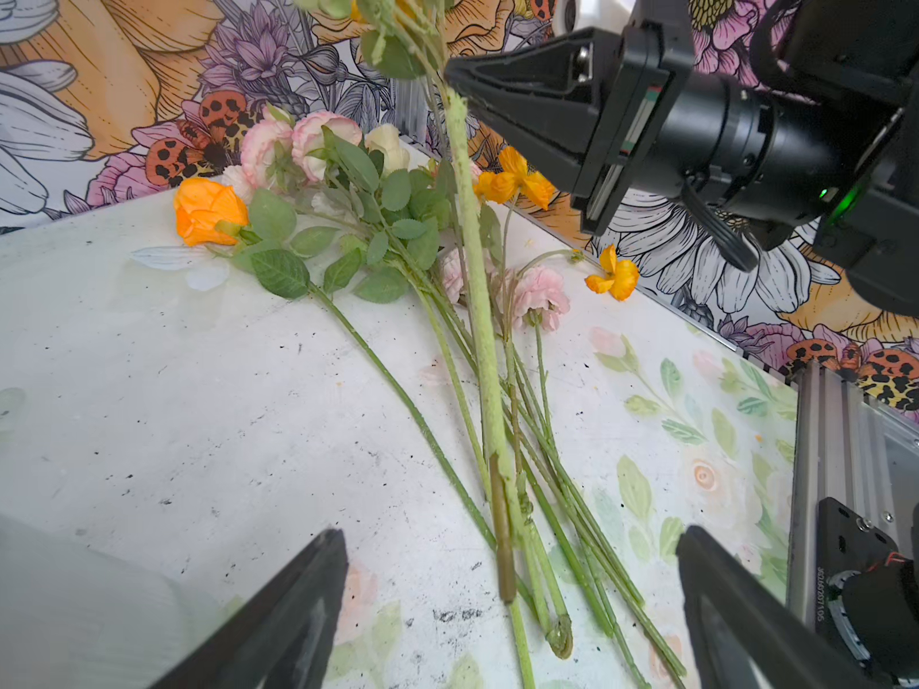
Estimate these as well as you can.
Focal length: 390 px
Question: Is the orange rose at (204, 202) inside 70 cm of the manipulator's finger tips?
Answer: yes

